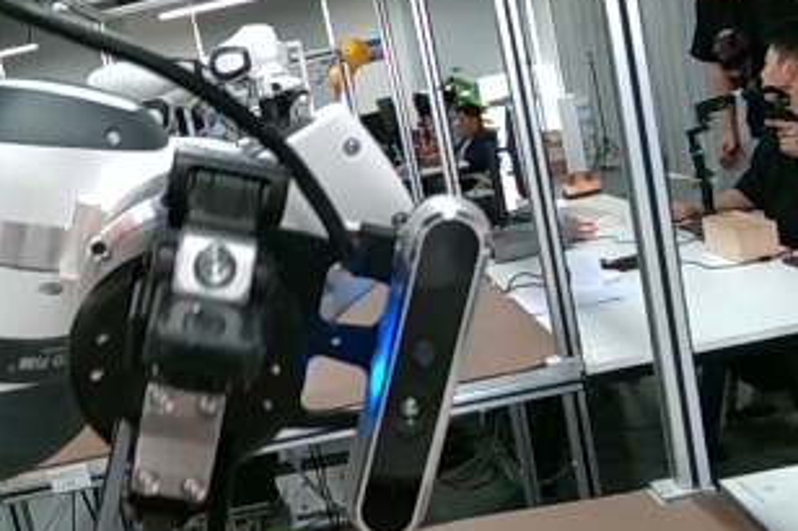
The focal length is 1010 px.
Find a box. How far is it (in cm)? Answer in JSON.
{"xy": [737, 234], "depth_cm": 257.2}
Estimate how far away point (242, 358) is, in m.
0.271
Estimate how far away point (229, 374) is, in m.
0.274
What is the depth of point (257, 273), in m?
0.275
